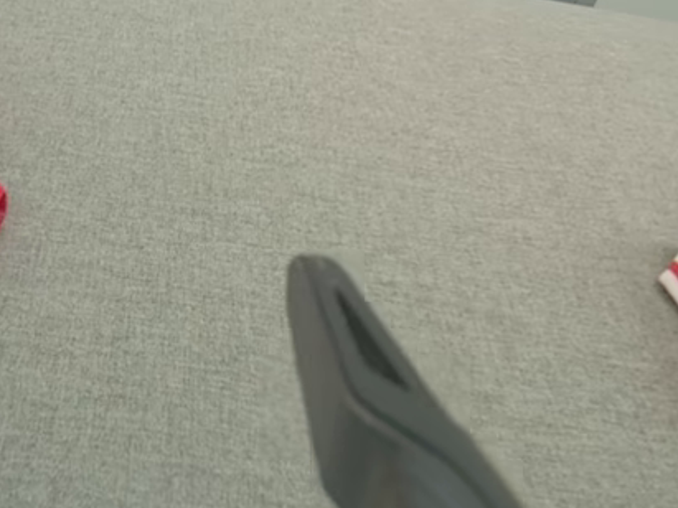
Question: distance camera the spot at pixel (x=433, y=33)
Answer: 413mm

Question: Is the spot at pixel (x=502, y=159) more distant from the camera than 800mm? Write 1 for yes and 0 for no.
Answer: 0

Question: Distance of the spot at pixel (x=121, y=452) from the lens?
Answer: 193mm

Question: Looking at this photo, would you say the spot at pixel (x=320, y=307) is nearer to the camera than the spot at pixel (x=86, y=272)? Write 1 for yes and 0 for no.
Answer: 1

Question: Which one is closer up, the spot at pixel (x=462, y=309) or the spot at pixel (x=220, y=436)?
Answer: the spot at pixel (x=220, y=436)

